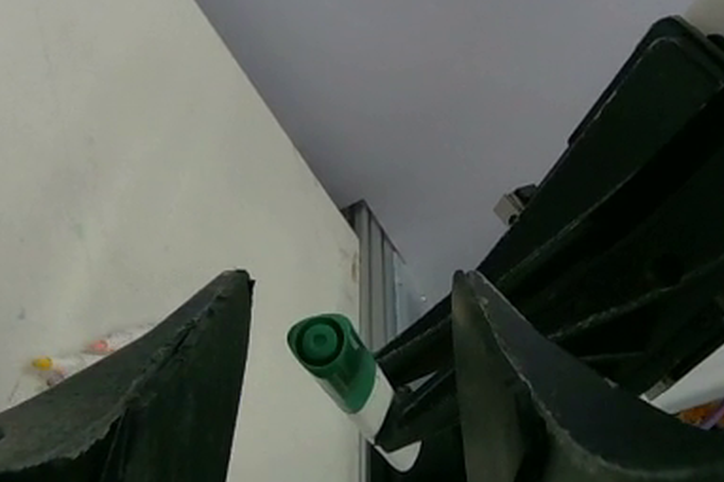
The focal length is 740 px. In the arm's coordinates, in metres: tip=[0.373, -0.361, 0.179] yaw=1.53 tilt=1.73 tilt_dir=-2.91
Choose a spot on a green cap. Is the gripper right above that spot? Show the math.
Green cap: at (324, 341)
Where the gripper would land: left of the picture
Offset right in the picture ≈ 0.002 m
Offset up in the picture ≈ -0.011 m
Picture right, in the arm's axes = (cos(yaw), sin(yaw)) = (cos(1.53), sin(1.53)) = (0.041, 0.999)
Picture up, in the arm's axes = (-sin(yaw), cos(yaw)) = (-0.999, 0.041)
Move = offset right × picture right + offset up × picture up = 0.002 × (0.041, 0.999) + (-0.011) × (-0.999, 0.041) = (0.011, 0.002) m
Goal = tip + move = (0.373, -0.361) + (0.011, 0.002) = (0.384, -0.359) m
Length of the move = √(0.011² + 0.002²) = 0.011 m
Lined up (within 0.02 m)? 0.011 < 0.02, so yes
